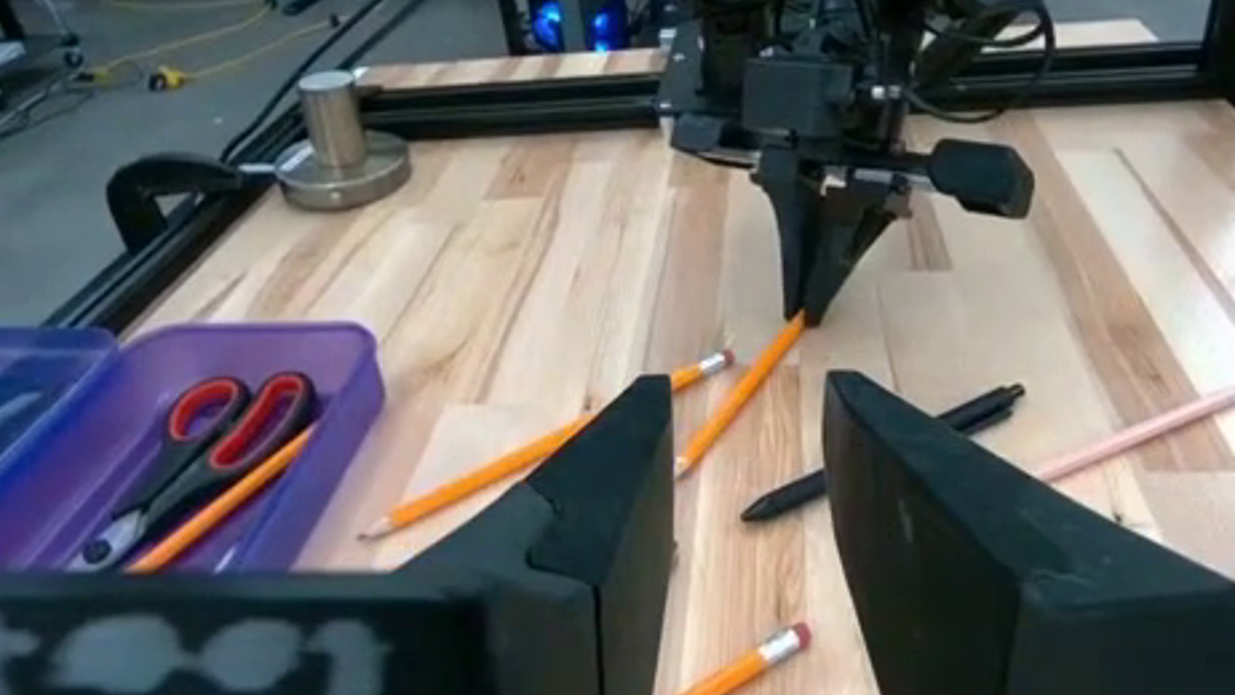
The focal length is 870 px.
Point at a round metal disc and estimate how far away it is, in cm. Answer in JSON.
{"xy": [324, 188], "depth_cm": 61.3}
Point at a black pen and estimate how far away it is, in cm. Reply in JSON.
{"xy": [987, 410], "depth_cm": 38.5}
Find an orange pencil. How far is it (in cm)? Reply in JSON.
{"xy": [715, 362], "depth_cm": 43.4}
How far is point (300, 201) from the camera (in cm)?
62.4
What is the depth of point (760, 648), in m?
0.30
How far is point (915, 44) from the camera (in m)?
0.41
